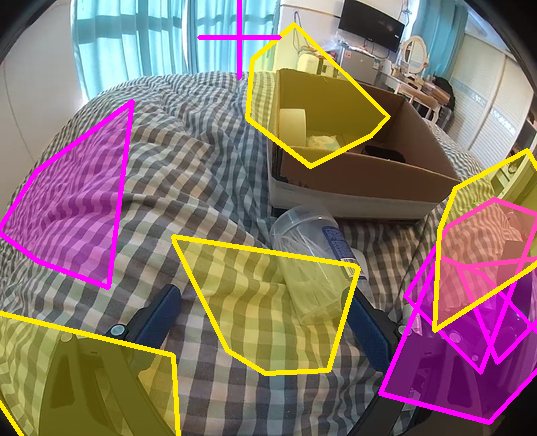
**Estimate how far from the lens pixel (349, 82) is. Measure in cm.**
about 22.5 cm

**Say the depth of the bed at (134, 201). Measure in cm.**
about 13.1 cm

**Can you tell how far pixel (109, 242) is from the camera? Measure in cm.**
about 10.4 cm

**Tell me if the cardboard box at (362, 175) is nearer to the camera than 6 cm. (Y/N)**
N

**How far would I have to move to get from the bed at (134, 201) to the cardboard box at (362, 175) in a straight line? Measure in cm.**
about 18.3 cm

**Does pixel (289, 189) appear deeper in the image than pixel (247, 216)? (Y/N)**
N

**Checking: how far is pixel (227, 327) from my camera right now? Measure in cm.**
about 10.5 cm

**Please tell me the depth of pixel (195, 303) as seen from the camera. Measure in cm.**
about 10.8 cm

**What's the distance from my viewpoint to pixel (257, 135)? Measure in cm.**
about 28.6 cm

